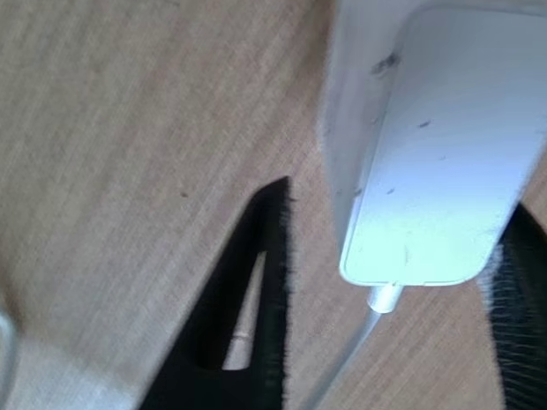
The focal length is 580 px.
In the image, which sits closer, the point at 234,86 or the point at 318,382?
the point at 234,86

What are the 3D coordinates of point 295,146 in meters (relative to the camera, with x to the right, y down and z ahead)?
(0.006, -0.015, 0.146)

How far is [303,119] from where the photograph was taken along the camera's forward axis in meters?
0.143

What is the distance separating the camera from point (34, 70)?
0.134m

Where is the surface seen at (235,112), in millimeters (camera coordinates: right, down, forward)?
(-9, -22, 141)

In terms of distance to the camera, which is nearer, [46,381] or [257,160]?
[257,160]

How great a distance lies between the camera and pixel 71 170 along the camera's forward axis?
0.477ft

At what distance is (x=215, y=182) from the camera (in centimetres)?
14.9

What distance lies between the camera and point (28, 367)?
0.572 ft

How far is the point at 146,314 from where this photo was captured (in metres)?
0.168

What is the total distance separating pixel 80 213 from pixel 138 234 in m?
0.015

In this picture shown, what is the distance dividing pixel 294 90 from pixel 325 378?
0.094 meters

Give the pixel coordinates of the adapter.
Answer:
(450, 128)

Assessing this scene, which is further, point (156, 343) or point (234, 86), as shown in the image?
point (156, 343)

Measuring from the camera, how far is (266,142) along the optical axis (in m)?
0.145

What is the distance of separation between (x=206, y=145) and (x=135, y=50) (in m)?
0.027

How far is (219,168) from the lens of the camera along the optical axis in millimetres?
148
